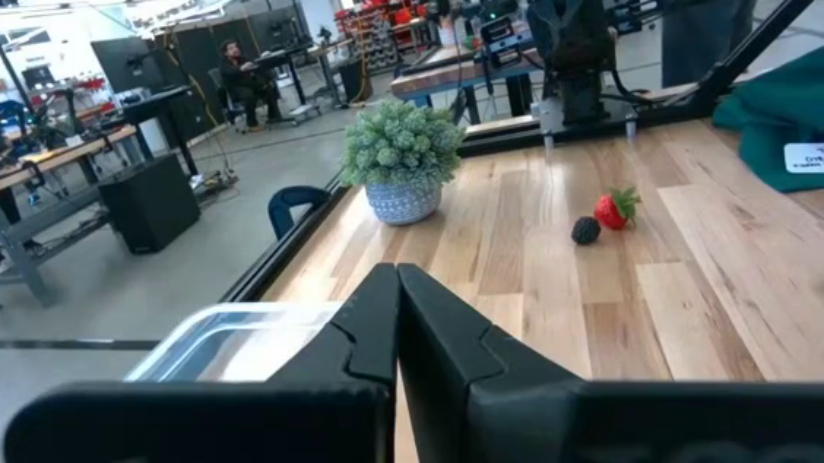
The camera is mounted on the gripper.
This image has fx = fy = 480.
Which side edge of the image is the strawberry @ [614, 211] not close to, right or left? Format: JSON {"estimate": "left"}
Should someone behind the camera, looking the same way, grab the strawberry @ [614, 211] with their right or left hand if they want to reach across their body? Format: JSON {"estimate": "left"}
